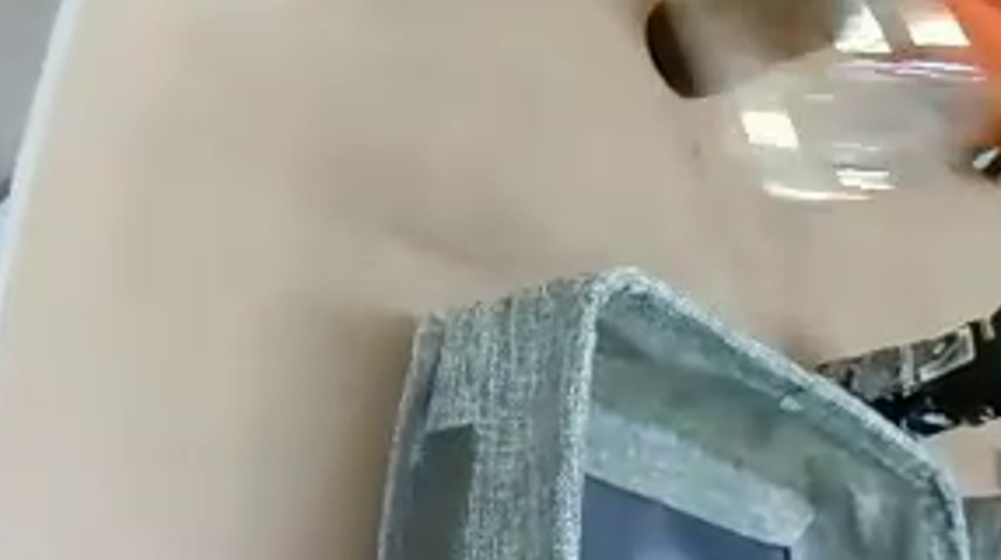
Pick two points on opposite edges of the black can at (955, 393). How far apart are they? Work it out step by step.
Real span: about 4.6 cm
Opposite edges: (936, 336), (967, 425)
Span in the image = sqrt((967 - 936)^2 + (425 - 336)^2) = 94 px
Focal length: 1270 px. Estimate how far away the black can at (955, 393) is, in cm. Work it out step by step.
Distance = focal length * real span / span in the image = 1270 * 4.6 / 94 = 62.1 cm
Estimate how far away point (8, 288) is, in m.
0.33
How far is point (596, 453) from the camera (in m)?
0.49
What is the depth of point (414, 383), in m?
0.42
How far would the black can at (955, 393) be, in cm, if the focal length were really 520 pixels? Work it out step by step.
Distance = focal length * real span / span in the image = 520 * 4.6 / 94 = 25.4 cm
